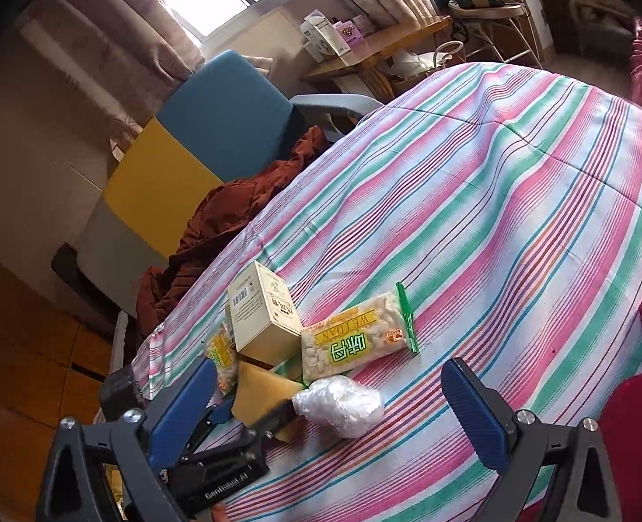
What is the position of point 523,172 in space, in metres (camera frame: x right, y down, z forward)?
(0.193, -0.089, 0.194)

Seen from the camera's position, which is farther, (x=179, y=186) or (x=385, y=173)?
(x=179, y=186)

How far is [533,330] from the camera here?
0.430 ft

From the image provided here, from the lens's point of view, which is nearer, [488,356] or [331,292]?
[488,356]

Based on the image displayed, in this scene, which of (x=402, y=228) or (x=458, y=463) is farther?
(x=402, y=228)

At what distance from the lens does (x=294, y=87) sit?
43.29 inches

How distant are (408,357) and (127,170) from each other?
3.664ft

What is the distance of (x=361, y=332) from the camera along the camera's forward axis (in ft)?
0.68

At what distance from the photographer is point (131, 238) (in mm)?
900

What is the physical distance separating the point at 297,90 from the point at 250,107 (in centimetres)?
40.4

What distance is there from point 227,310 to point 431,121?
0.39 metres

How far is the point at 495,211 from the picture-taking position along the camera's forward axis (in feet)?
0.68

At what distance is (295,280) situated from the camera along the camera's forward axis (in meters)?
0.33

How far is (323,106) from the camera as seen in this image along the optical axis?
0.68m

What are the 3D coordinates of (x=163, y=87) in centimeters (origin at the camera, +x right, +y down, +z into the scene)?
(-64.3, -72.2, 78.8)

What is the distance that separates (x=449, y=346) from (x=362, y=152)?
31.8cm

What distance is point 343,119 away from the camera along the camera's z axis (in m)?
1.25

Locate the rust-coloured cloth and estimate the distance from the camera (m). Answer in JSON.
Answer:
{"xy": [225, 235], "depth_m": 0.540}

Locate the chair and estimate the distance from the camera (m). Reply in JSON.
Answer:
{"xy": [225, 118], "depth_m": 0.829}
